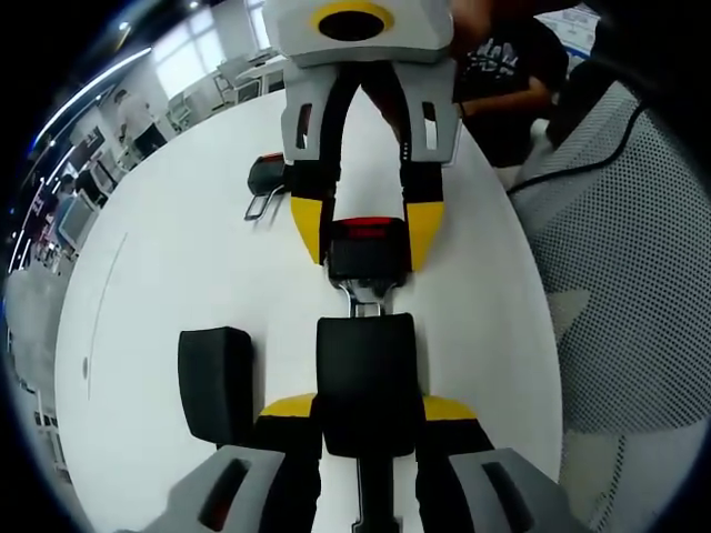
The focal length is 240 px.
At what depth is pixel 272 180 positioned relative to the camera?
187 mm

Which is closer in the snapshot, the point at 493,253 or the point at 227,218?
the point at 493,253

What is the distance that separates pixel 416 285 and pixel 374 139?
177 mm

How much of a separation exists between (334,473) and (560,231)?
242 mm

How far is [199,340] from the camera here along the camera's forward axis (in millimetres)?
110

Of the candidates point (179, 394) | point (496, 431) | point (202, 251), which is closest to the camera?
point (496, 431)

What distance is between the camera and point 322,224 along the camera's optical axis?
5.48 inches

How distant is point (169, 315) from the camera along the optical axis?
0.503 feet

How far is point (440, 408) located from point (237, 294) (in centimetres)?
15.1

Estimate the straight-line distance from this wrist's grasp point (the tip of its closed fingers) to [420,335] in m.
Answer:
0.043

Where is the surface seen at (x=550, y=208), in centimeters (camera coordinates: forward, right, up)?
(15.1, 16.3, 6.5)

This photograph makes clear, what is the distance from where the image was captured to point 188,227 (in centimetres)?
19.8

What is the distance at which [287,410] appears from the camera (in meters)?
0.082

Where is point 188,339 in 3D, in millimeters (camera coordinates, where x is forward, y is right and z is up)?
(110, -108, -35)

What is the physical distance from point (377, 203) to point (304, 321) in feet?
0.346

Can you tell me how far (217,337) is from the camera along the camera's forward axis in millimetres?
112

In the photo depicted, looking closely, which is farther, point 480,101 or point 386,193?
point 480,101

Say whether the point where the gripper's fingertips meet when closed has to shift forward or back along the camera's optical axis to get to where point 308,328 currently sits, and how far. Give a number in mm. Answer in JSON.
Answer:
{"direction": "forward", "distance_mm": 26}

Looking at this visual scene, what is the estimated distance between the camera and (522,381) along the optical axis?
0.370 feet

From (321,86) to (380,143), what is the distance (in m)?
0.133

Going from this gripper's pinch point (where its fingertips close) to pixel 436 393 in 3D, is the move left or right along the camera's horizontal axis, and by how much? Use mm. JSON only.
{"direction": "right", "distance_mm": 37}

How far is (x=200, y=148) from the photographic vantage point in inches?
11.63

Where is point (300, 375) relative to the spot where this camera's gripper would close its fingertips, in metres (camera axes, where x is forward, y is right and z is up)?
(0.013, -0.042, 0.002)

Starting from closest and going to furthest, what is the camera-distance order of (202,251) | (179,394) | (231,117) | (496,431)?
(496,431) < (179,394) < (202,251) < (231,117)

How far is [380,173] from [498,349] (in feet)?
0.559

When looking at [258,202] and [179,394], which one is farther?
[258,202]

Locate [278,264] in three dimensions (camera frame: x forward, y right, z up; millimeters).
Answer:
(163, -63, 13)
